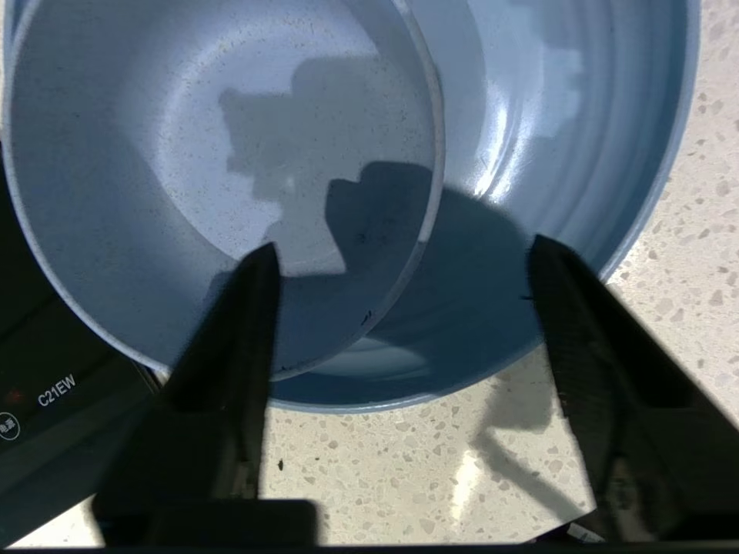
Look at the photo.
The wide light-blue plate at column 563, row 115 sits 159 mm from the camera.
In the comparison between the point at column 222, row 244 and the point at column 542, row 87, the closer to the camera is the point at column 542, row 87.
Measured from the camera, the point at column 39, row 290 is 213 mm away.
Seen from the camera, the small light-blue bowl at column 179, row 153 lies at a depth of 187 mm.
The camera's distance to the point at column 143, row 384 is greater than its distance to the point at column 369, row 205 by 33 mm.
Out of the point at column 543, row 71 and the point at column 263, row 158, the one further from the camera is the point at column 263, row 158.
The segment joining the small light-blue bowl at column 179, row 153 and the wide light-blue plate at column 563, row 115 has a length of 136 mm.
